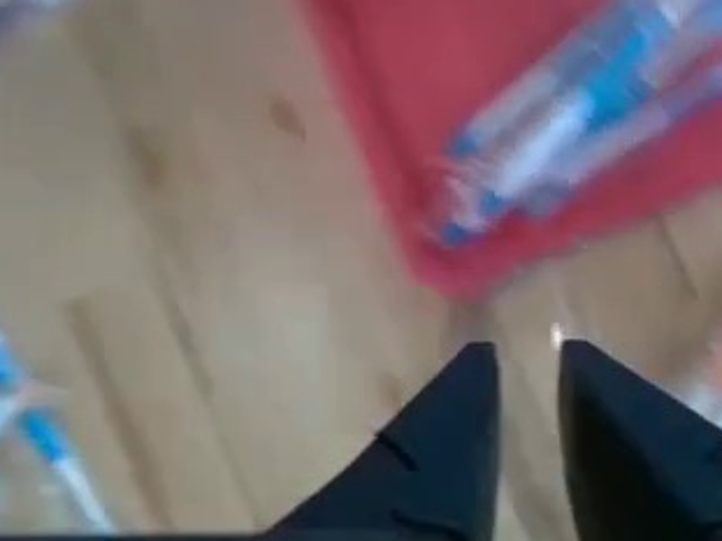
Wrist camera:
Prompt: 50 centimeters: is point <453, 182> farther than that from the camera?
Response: no

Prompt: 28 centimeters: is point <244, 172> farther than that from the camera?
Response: yes

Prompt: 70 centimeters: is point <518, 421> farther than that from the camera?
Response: no

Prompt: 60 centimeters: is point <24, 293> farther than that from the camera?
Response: no

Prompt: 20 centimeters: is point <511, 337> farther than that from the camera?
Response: yes

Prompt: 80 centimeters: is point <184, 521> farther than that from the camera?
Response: no

